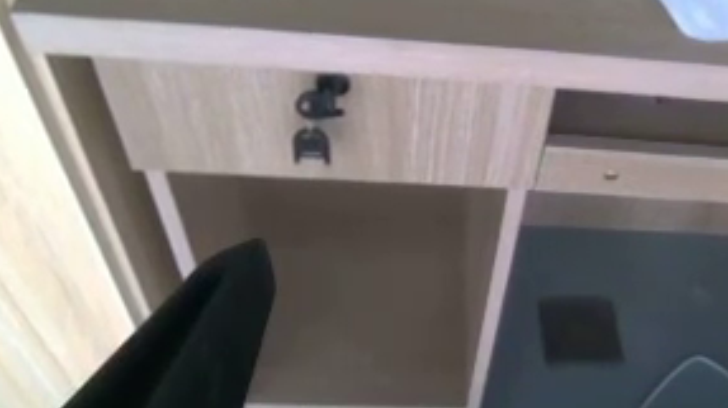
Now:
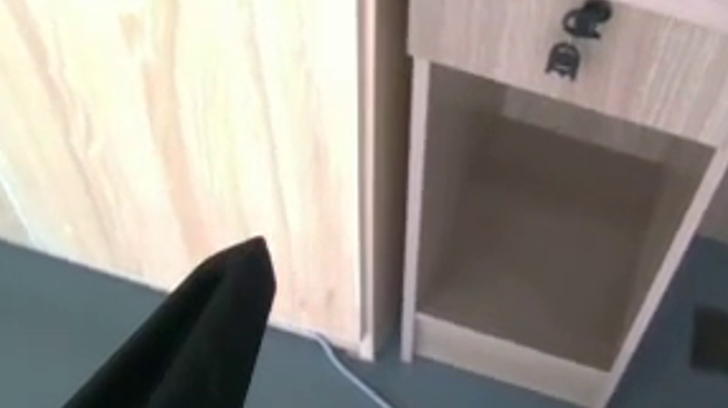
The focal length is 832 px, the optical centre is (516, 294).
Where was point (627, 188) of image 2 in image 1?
[435, 203]
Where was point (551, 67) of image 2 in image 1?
[300, 154]
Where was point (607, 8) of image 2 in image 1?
[343, 82]
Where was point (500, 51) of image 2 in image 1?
[239, 146]
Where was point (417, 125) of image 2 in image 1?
[173, 234]
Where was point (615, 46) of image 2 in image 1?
[365, 116]
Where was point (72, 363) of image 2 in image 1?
out of view
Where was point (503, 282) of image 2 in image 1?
[329, 343]
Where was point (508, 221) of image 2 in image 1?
[318, 274]
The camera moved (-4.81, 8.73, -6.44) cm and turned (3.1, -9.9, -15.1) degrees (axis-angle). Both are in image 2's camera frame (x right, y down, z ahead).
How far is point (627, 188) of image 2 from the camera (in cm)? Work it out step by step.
In image 1: (435, 203)
Lens distortion: small
Corrected for the turn = (435, 203) rotated by (-3.1, 9.9, 15.1) degrees = (598, 249)
Disparity in y = 249 - 188 = 61 px
Pixels from centre = 249 - 294 = -45 px
Depth = (focal length * move down - pixels from centre * move ahead) / disparity = (832 * 8.73 - (-45) * (-6.44)) / 61 = (7263.36 - 289.8) / 61 = 6973.56 / 61 = 114.3 cm
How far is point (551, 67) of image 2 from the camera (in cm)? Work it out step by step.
In image 1: (300, 154)
Lens distortion: small
Corrected for the turn = (300, 154) rotated by (-3.1, 9.9, 15.1) degrees = (484, 171)
Disparity in y = 171 - 67 = 104 px
Pixels from centre = 171 - 294 = -123 px
Depth = (focal length * move down - pixels from centre * move ahead) / disparity = (832 * 8.73 - (-123) * (-6.44)) / 104 = (7263.36 - 792.12) / 104 = 6471.24 / 104 = 62.2 cm
